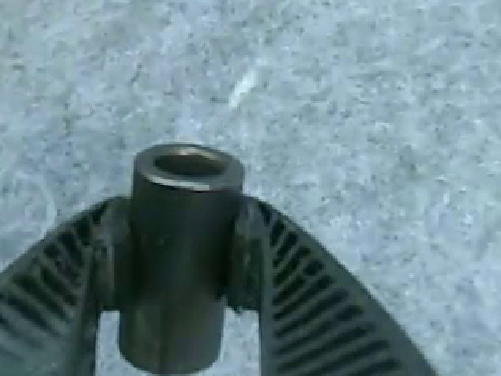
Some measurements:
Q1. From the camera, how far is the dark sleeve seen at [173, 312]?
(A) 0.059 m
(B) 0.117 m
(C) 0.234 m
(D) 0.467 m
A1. B

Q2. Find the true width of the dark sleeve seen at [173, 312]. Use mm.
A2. 17 mm.

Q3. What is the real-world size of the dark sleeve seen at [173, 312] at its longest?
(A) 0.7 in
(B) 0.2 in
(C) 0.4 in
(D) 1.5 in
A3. D

